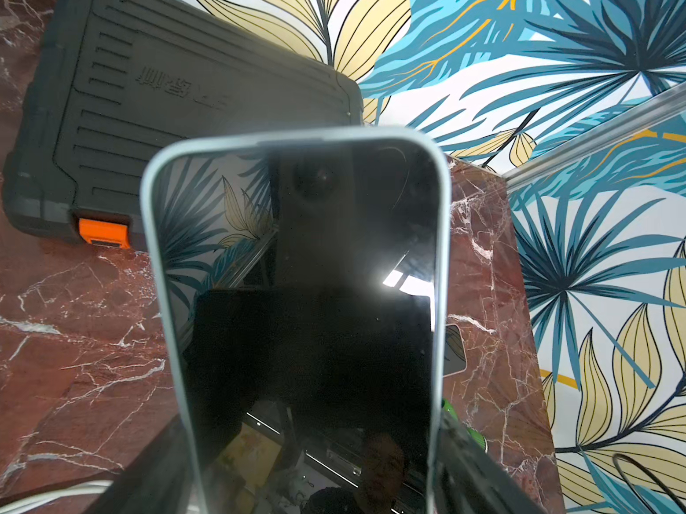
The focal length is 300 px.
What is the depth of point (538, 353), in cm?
67.2
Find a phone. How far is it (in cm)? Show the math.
Location: (250, 283)
Edge pixels: (163, 323), (444, 323)
Apparent span = 444 - 163 = 281 px
True span ≈ 7.4 cm
Depth = focal length * true span / apparent span = 300 * 7.4 / 281 = 7.9 cm
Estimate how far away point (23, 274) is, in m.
0.283
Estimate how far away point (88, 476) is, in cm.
26.9
